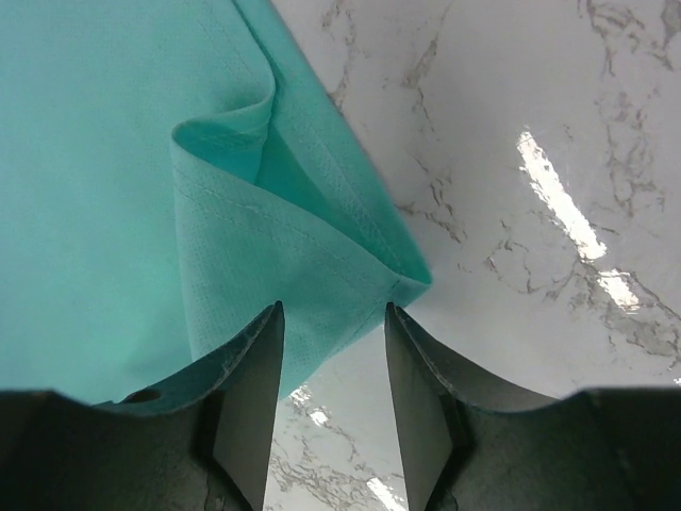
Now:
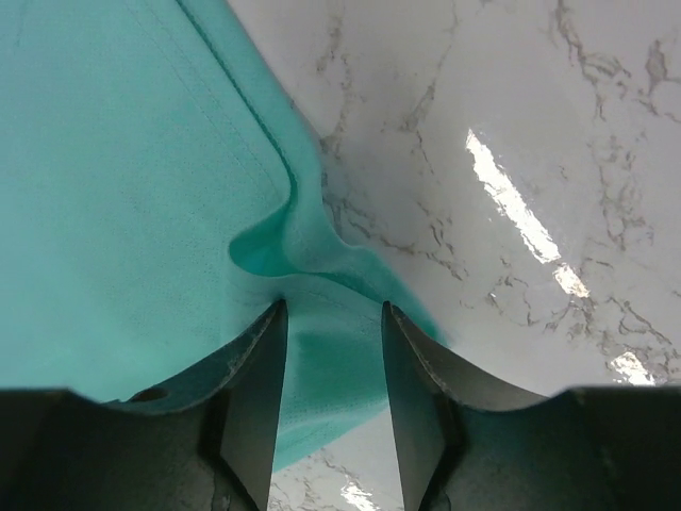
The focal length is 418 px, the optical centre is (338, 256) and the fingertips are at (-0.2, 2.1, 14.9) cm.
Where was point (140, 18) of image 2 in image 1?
out of view
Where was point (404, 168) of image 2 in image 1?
[405, 125]
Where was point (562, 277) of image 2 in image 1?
[564, 243]
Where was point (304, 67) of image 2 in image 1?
[311, 22]
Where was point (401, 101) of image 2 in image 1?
[403, 57]
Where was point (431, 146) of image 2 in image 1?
[432, 103]
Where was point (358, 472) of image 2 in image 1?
[354, 434]
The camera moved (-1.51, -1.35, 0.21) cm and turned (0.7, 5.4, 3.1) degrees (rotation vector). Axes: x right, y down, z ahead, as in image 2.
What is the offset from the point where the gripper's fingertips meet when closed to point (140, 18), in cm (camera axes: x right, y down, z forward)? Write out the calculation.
Same point in image 1: out of view, so can't triangulate
Estimated depth ≈ 13.5 cm
Right of the camera ≈ -6.5 cm
Down from the camera ≈ -7.8 cm
From the fingertips = (right, down, depth) - fingertips = (-6.5, -7.8, 13.5) - (-0.2, 2.1, 14.9) = (-6.3, -9.9, -1.4) cm
Is that point where the fingertips would close? no
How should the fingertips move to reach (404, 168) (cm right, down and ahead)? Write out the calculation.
Same point in image 1: (405, 125)
Lens distortion: small
Corrected for the turn = (405, 125) rotated by (-0.7, -5.4, -3.1) degrees = (358, 130)
Disparity in x = 358 - 404 = -46 px
Pixels from centre = 358 - 338 = 20 px
Depth = (focal length * move right - pixels from centre * move ahead) / disparity = (418 * (-1.51) - 20 * 0.21) / (-46) = (-631.18 - 4.2) / (-46) = -635.38 / (-46) = 13.8 cm
Right of the camera = (x - centre x) * depth / focal length = (404 - 338) * 13.8 / 418 = 2.2 cm
Down from the camera = (y - centre y) * depth / focal length = (168 - 256) * 13.8 / 418 = -2.9 cm
From the fingertips = (right, down, depth) - fingertips = (2.2, -2.9, 13.8) - (-0.2, 2.1, 14.9) = (2.4, -5.0, -1.1) cm
Is that point where the fingertips would close? no
